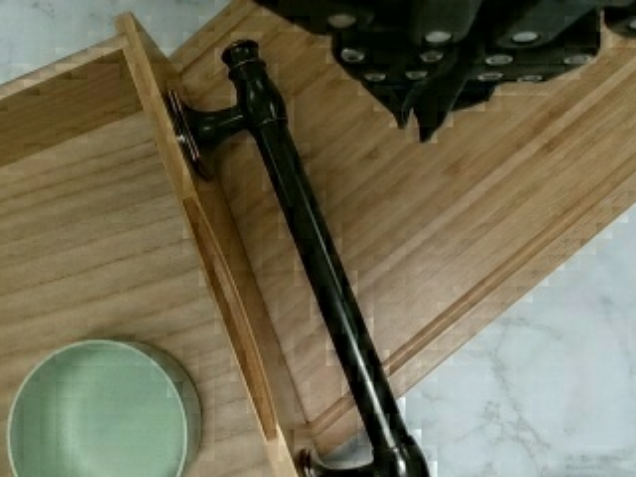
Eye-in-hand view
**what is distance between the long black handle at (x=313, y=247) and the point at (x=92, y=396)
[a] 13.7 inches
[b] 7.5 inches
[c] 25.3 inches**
b

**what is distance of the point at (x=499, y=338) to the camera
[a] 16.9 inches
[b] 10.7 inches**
a

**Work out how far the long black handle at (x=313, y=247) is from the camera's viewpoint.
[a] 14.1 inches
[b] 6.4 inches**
a

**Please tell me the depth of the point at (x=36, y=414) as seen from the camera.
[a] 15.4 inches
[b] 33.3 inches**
a

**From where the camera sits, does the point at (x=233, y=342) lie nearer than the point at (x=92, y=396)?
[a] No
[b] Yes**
b

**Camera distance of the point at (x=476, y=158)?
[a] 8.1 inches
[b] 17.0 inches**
b

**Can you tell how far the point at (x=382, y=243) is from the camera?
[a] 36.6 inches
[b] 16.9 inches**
b

